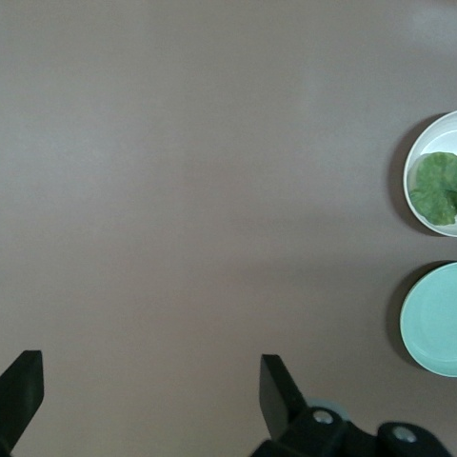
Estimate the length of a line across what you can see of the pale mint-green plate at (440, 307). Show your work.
True span ≈ 18.1 cm
Opposite edges: (438, 268), (438, 373)
Span in pixels = 373 - 268 = 105 px
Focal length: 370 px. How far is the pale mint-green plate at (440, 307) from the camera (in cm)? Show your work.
Depth = focal length · true span / span in pixels = 370 · 18.1 / 105 = 63.8 cm
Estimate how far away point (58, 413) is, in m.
0.674
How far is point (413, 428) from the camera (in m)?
0.096
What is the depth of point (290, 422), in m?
0.111
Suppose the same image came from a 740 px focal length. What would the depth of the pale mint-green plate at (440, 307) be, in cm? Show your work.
Depth = focal length · true span / span in pixels = 740 · 18.1 / 105 = 127.6 cm
